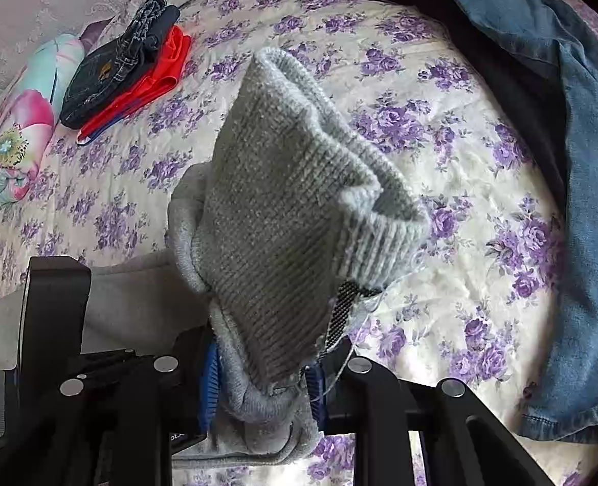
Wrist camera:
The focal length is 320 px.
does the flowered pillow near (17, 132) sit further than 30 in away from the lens No
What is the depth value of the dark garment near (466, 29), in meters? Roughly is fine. 0.24 m
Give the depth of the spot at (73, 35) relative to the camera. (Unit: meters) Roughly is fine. 0.52 m
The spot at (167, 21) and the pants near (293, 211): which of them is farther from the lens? The spot at (167, 21)
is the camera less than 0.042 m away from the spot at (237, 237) No
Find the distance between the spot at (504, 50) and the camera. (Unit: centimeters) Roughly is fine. 22 cm
